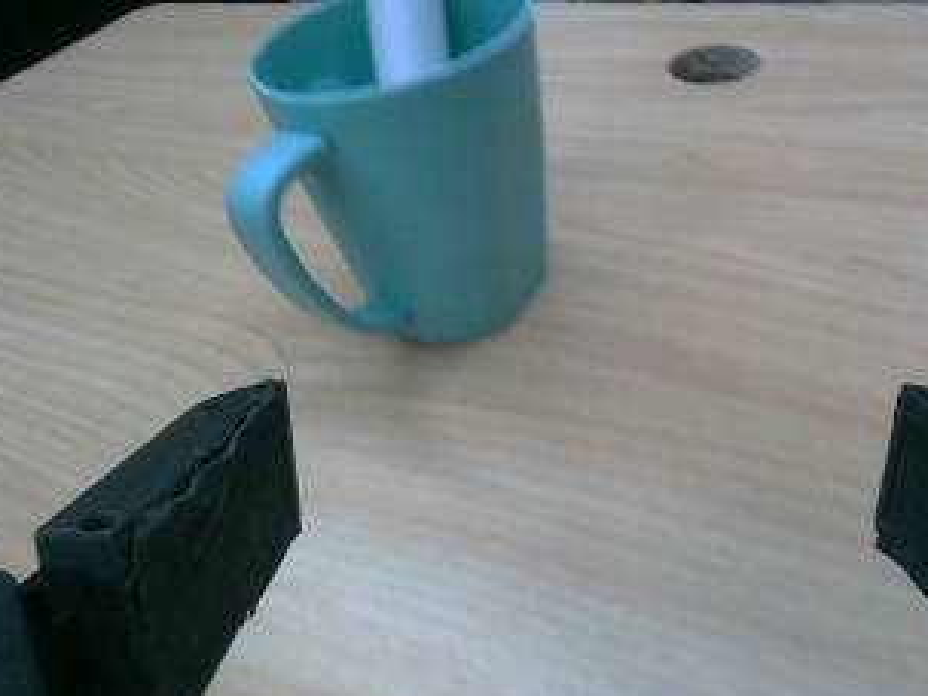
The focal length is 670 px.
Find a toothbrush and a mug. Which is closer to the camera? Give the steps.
Toothbrush: pixel (407, 35), depth ≈ 21.4 cm
Mug: pixel (422, 181), depth ≈ 19.1 cm
Comparison: 19.1 < 21.4
Answer: mug
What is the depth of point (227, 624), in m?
0.073
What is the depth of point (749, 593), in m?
0.168
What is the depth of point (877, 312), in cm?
22.4
